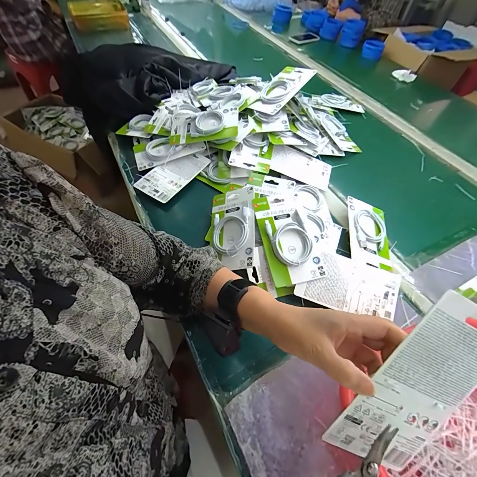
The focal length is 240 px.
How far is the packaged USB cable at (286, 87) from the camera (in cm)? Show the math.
Edge pixels: (248, 107), (316, 70)
Actual span ≈ 20.2 cm
Span in pixels = sqrt((316 - 248)^2 + (107 - 70)^2) = 77 px
Depth = focal length * actual span / span in pixels = 240 * 20.2 / 77 = 63.0 cm
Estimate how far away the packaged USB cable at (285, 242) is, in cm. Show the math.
Edge pixels: (264, 197), (289, 287)
Actual span ≈ 17.8 cm
Span in pixels = sqrt((289 - 264)^2 + (287 - 197)^2) = 93 px
Depth = focal length * actual span / span in pixels = 240 * 17.8 / 93 = 45.9 cm
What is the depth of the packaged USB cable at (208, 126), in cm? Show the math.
Edge pixels: (171, 129), (238, 121)
Actual span ≈ 17.5 cm
Span in pixels = sqrt((238 - 171)^2 + (129 - 121)^2) = 67 px
Depth = focal length * actual span / span in pixels = 240 * 17.5 / 67 = 62.7 cm
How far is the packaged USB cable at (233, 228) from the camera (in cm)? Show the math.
Edge pixels: (232, 190), (232, 270)
Actual span ≈ 15.9 cm
Span in pixels = 270 - 190 = 80 px
Depth = focal length * actual span / span in pixels = 240 * 15.9 / 80 = 47.7 cm
